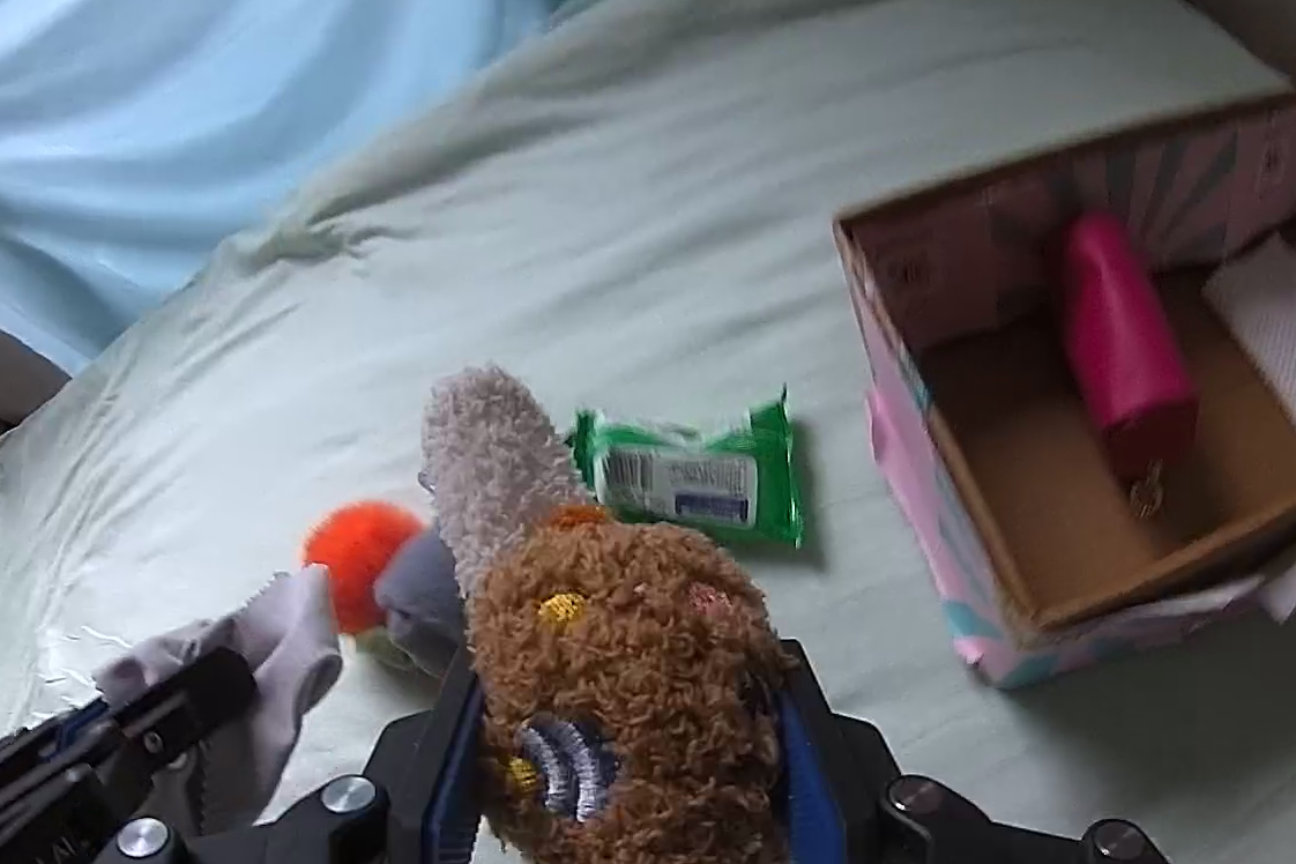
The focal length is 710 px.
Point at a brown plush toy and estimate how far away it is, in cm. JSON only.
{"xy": [626, 653], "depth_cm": 9.3}
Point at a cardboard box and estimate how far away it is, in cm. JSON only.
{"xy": [1050, 575], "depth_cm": 24.8}
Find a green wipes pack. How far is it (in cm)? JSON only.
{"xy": [729, 481], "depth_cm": 30.6}
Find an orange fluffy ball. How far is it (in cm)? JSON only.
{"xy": [357, 538], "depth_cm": 33.5}
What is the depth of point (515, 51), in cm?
55.7
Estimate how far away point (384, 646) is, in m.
0.327
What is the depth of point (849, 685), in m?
0.274
